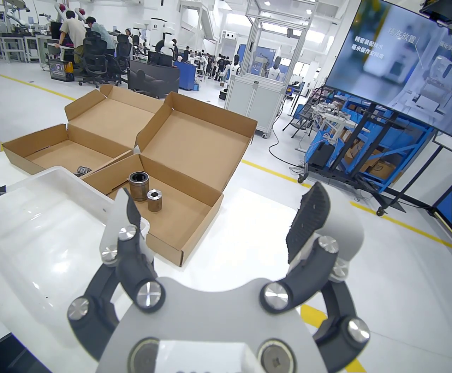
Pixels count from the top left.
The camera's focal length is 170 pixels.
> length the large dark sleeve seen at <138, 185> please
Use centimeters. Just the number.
8.4
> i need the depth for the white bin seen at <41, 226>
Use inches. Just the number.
14.2
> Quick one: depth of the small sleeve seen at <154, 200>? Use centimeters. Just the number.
43.8
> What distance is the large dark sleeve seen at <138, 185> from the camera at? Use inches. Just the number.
17.5
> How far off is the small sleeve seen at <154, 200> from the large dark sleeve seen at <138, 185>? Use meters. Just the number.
0.061
